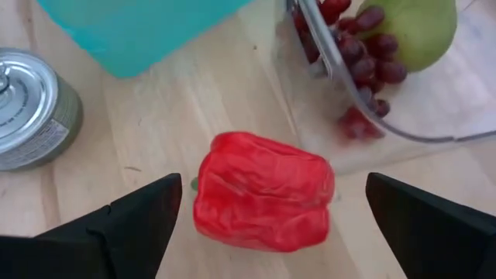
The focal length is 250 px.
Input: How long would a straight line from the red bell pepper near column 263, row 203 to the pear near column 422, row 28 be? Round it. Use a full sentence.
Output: The straight-line distance between the red bell pepper near column 263, row 203 and the pear near column 422, row 28 is 0.17 m.
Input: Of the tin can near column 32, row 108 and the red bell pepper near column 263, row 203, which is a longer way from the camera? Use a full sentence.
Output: Looking at the tin can near column 32, row 108 and the red bell pepper near column 263, row 203, the one further back is the tin can.
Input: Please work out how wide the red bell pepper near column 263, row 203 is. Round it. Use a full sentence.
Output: The red bell pepper near column 263, row 203 is approximately 0.07 m in width.
